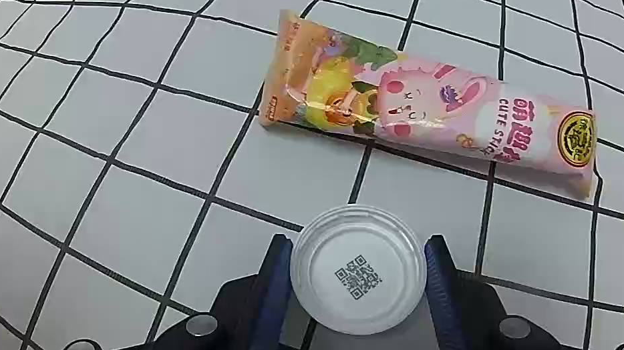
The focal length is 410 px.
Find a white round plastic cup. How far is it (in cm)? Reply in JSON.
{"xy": [356, 258], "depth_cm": 12.0}
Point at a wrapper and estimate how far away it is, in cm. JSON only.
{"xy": [327, 81], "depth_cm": 13.6}
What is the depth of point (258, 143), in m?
0.15
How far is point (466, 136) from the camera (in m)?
0.13
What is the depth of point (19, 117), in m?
0.14
